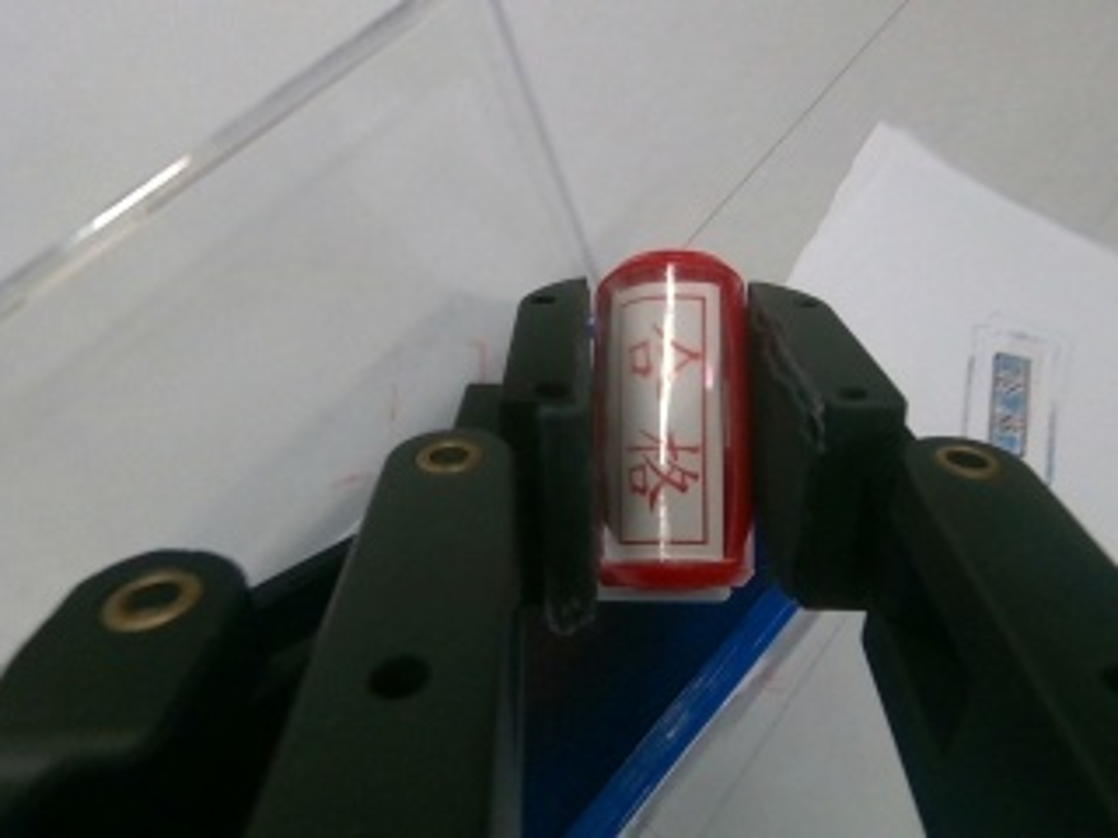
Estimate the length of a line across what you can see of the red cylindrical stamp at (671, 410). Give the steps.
Physical span ≈ 4.9 cm
Endpoints: (668, 252), (676, 598)
Span in pixels = √((676 - 668)² + (598 - 252)²) = 346 px
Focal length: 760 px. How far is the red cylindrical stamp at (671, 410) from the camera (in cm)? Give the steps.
Depth = focal length · physical span / span in pixels = 760 · 4.9 / 346 = 10.8 cm
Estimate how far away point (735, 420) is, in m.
0.107
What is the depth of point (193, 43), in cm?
23.7
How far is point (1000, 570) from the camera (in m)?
0.064
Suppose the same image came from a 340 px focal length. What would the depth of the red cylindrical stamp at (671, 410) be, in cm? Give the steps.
Depth = focal length · physical span / span in pixels = 340 · 4.9 / 346 = 4.8 cm
